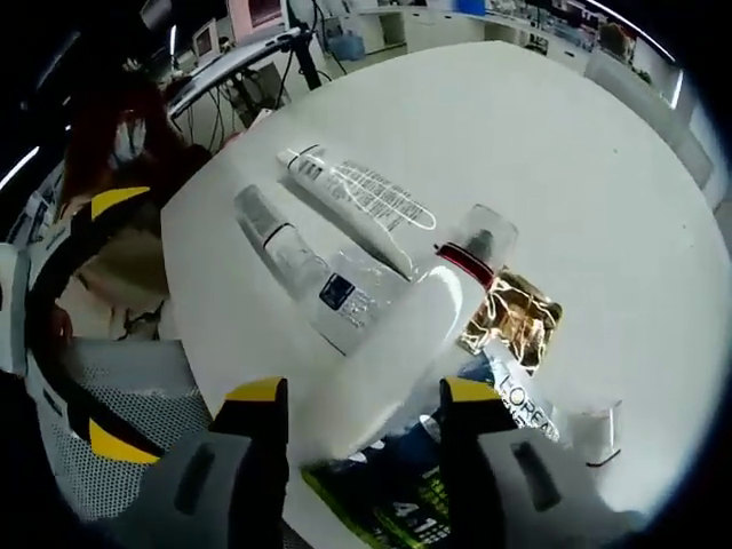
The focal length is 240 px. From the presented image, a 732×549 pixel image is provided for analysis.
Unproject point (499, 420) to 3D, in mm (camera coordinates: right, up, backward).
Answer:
(48, -52, -64)

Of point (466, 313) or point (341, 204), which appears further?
point (341, 204)

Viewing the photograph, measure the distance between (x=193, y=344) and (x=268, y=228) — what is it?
13.2 cm

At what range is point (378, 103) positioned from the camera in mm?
273

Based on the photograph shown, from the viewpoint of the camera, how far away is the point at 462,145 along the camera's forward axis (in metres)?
0.208

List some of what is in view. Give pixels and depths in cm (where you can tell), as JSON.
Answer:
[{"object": "white bottle", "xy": [395, 343], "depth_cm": 11.1}, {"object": "green sachet", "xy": [400, 509]}, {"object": "table", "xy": [572, 149]}]

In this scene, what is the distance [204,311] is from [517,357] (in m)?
0.257

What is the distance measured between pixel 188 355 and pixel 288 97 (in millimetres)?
1964

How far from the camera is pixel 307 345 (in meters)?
0.158

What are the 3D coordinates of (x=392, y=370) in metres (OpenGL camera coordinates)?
(0.013, -0.045, -0.106)

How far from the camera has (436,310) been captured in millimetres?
113

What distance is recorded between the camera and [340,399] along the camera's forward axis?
10.4 centimetres

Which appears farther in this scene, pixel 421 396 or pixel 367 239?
pixel 367 239

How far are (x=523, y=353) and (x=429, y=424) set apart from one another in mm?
75

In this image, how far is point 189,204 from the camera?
0.897ft

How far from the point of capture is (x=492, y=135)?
0.686 feet

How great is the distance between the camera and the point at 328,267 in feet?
0.577

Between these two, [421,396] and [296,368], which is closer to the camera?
[421,396]
